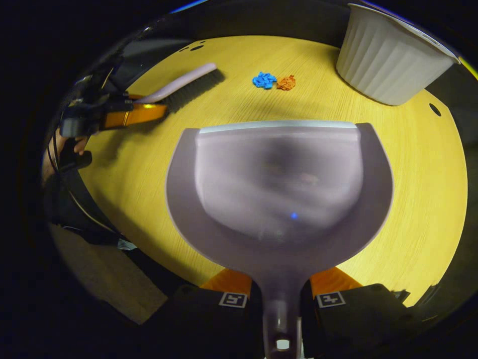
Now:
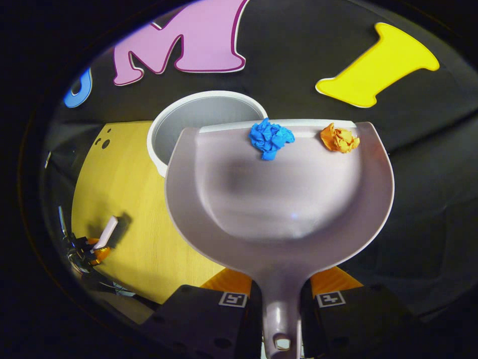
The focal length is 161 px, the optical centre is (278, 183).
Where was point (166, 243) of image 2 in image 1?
hidden
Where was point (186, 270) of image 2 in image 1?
hidden
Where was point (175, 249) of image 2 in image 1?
hidden
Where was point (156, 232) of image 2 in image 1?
hidden
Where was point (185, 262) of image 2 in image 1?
hidden
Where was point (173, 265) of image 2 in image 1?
hidden
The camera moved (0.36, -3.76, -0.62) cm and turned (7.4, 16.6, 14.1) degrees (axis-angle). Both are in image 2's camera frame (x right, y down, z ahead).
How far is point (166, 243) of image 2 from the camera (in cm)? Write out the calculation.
Same point in image 1: hidden, so can't triangulate
Estimated depth ~ 31.9 cm
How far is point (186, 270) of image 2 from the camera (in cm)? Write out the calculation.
Same point in image 1: hidden, so can't triangulate
Estimated depth ~ 31.3 cm
